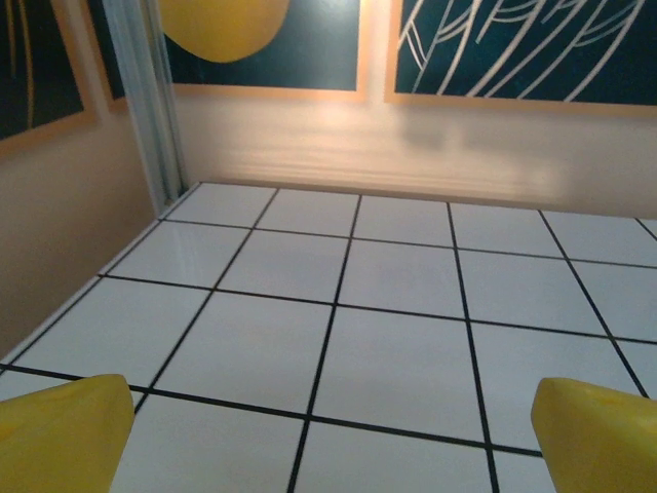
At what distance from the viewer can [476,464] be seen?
0.688ft

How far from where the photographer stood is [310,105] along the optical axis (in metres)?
0.460

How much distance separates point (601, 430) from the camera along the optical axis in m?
0.073

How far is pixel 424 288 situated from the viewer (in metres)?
0.334

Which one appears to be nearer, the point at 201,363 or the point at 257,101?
the point at 201,363

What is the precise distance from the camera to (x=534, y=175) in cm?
45.7

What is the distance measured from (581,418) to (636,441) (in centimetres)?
1.3

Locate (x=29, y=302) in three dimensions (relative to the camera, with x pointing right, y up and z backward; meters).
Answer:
(-0.237, -0.043, -0.320)

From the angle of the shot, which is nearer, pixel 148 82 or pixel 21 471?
pixel 21 471

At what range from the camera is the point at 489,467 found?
208mm

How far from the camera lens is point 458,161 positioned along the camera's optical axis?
0.464m

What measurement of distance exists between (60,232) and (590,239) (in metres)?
0.501

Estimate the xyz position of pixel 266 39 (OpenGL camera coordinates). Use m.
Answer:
(-0.064, 0.224, -0.432)

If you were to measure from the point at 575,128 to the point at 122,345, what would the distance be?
47.1 centimetres

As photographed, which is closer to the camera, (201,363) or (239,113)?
(201,363)

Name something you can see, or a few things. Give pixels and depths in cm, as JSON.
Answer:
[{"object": "metal corner post", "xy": [144, 103], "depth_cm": 45.5}]

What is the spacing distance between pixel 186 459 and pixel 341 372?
101 mm

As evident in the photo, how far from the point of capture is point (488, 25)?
39.1 cm
